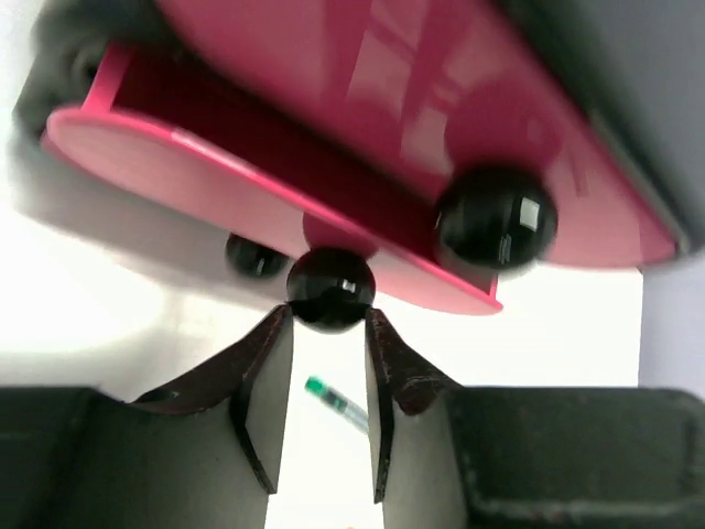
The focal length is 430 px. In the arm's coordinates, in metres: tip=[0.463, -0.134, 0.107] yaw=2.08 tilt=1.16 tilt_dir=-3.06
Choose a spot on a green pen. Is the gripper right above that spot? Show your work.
Green pen: pixel (356, 416)
Spot straight below the gripper: (328, 317)
Error right in the image ≈ 0.097 m
Error up in the image ≈ -0.064 m
Image right, in the arm's axes = (cos(yaw), sin(yaw)) = (cos(2.08), sin(2.08)) = (-0.487, 0.873)
Image up, in the arm's axes = (-sin(yaw), cos(yaw)) = (-0.873, -0.487)
Move = error right × image right + error up × image up = 0.097 × (-0.487, 0.873) + (-0.064) × (-0.873, -0.487) = (0.009, 0.116) m
Target = tip + move = (0.463, -0.134) + (0.009, 0.116) = (0.472, -0.018) m
Distance to move = √(0.009² + 0.116²) = 0.116 m
Lined up (within 0.02 m)? 0.116 ≥ 0.02, so no
